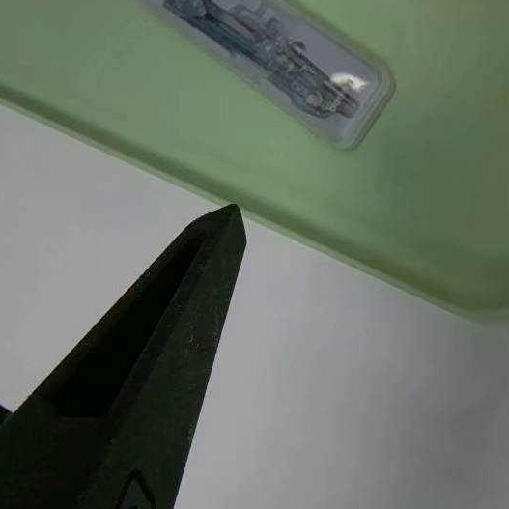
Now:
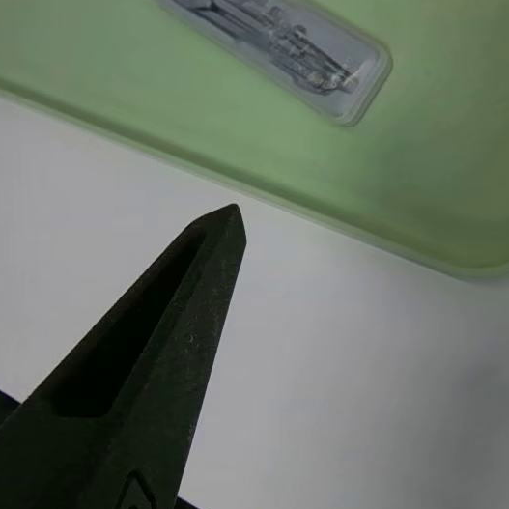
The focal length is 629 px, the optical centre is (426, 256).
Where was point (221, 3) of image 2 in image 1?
[216, 13]
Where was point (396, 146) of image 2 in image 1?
[398, 173]
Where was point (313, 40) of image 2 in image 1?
[312, 57]
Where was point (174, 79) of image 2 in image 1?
[167, 89]
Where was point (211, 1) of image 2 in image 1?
[205, 10]
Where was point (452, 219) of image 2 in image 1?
[454, 254]
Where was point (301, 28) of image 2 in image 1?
[300, 44]
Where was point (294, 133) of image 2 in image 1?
[291, 154]
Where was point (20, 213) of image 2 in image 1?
[9, 221]
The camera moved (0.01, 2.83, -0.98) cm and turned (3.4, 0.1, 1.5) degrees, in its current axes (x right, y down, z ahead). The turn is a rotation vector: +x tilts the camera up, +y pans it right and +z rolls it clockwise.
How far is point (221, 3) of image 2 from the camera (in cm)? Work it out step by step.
Match in image 1: (216, 13)
Lens distortion: small
Without the rotation = (216, 13) rotated by (-3.4, -0.1, -1.5) degrees = (213, 60)
Shift in y = 60 - 3 = 57 px
Pixels from centre = 60 - 256 = -196 px
Depth = (focal length * move down - pixels from centre * move ahead) / shift = (629 * 2.83 - (-196) * (-0.98)) / 57 = (1780.07 - 192.08) / 57 = 1587.99 / 57 = 27.9 cm
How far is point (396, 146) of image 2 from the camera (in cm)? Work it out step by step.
Match in image 1: (398, 173)
Lens distortion: small
Without the rotation = (398, 173) rotated by (-3.4, -0.1, -1.5) degrees = (395, 211)
Shift in y = 211 - 146 = 65 px
Pixels from centre = 211 - 256 = -45 px
Depth = (focal length * move down - pixels from centre * move ahead) / shift = (629 * 2.83 - (-45) * (-0.98)) / 65 = (1780.07 - 44.1) / 65 = 1735.97 / 65 = 26.7 cm
